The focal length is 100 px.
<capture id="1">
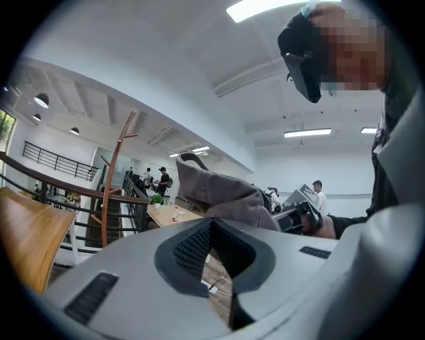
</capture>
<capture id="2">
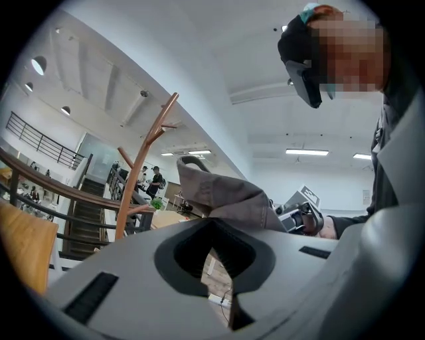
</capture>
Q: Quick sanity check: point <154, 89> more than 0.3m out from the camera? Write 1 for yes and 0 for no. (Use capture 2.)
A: 1
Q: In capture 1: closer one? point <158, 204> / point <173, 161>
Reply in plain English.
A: It's point <158, 204>.
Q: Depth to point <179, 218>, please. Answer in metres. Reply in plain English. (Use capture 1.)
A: Somewhere near 1.29m.
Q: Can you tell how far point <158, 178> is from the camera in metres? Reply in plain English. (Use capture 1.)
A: Point <158, 178> sits about 4.73m away.
